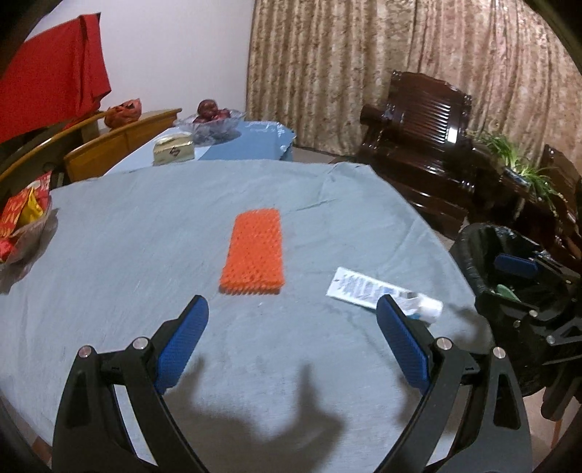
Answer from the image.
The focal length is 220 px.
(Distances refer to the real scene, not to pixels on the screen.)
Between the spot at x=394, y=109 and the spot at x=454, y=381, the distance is 189.7 cm.
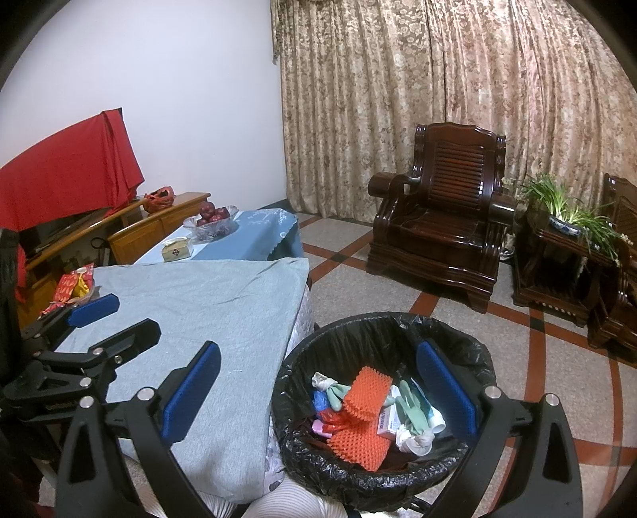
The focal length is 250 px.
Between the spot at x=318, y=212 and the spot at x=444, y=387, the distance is 267.7 cm.
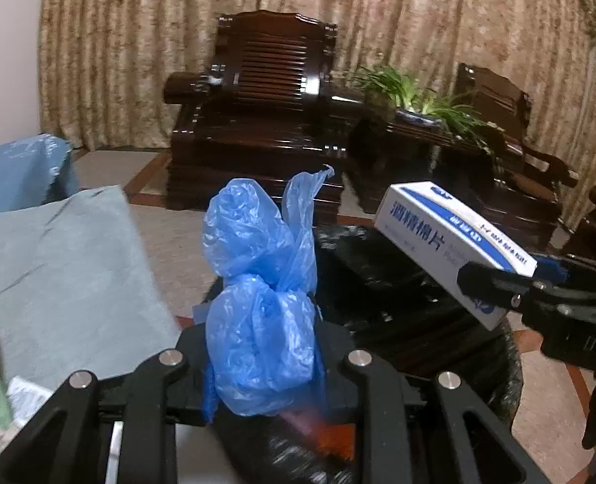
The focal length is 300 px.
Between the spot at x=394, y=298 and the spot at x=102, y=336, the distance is 35.9 cm.
